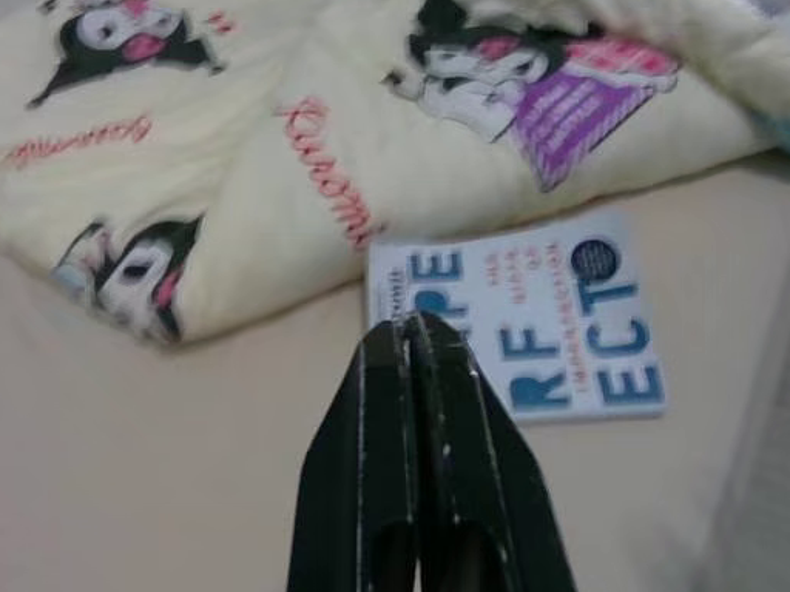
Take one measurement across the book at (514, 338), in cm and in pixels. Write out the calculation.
Physical size ≈ 14.5 cm
Edge pixels: (498, 235), (528, 421)
Size in pixels = sqrt((528 - 498)^2 + (421 - 235)^2) = 188 px
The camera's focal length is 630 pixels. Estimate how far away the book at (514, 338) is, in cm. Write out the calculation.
Distance from the camera = focal length * physical size / size in pixels = 630 * 14.5 / 188 = 48.6 cm
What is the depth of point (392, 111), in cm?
53.5
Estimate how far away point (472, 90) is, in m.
0.541
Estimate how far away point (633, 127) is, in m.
0.525
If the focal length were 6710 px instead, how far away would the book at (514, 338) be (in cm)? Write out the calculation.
Distance from the camera = focal length * physical size / size in pixels = 6710 * 14.5 / 188 = 517.5 cm
